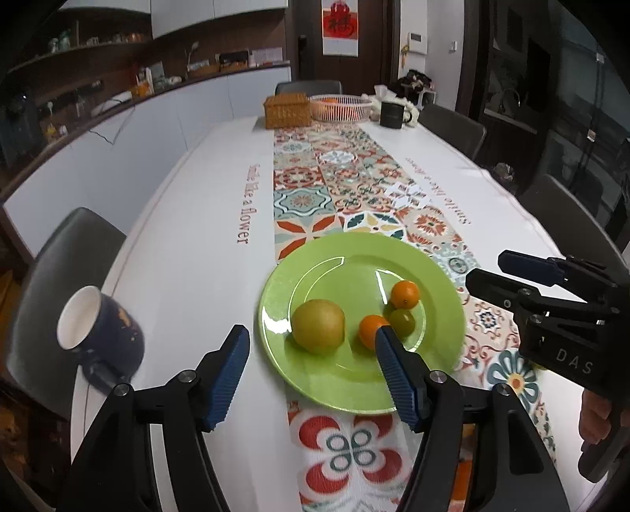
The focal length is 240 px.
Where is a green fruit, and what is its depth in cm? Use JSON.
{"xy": [318, 324], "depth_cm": 20.0}
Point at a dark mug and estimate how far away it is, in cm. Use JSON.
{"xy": [394, 114], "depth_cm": 69.1}
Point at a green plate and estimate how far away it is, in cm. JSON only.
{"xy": [353, 271], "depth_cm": 28.6}
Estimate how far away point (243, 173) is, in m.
0.489
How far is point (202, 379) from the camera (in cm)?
7.6
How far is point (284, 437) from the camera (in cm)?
17.2
